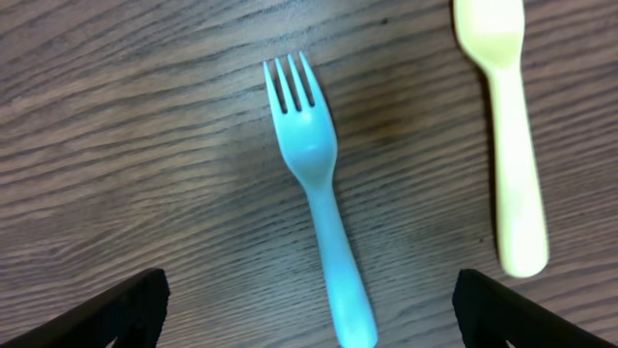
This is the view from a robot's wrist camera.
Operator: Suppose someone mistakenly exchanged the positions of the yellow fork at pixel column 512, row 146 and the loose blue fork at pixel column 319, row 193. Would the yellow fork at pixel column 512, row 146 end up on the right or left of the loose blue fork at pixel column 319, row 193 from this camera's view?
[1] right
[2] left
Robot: [2]
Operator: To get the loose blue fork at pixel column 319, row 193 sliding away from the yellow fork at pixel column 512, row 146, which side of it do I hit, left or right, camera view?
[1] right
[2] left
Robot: [1]
